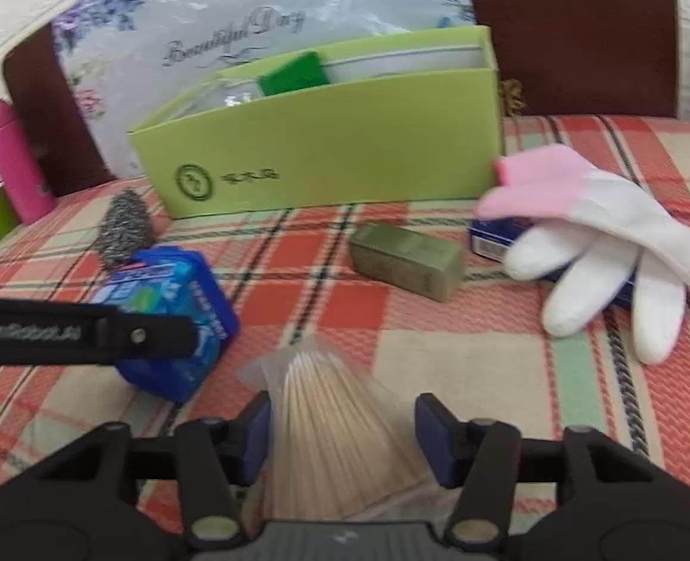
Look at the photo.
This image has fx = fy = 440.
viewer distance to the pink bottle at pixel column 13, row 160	48.8 cm
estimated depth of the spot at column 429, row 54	35.9 cm
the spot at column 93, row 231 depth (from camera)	40.5 cm
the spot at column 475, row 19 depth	34.0 cm
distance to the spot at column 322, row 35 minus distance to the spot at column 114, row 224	7.1 cm
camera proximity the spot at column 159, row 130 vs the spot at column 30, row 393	the spot at column 30, row 393
